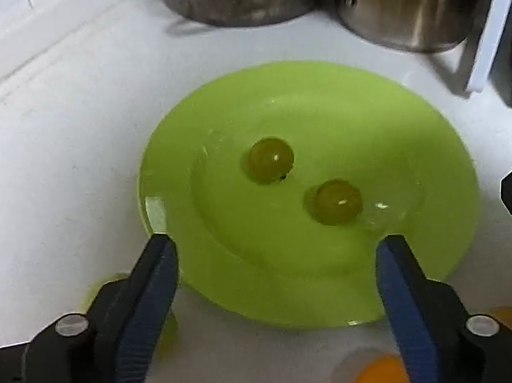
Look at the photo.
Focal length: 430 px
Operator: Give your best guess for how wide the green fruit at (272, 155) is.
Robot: It measures about 3.0 centimetres.
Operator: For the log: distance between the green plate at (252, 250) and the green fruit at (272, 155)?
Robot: Around 6.3 centimetres.
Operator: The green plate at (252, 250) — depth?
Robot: Its depth is about 24.0 centimetres.
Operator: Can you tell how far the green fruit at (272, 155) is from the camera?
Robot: Around 27.2 centimetres.
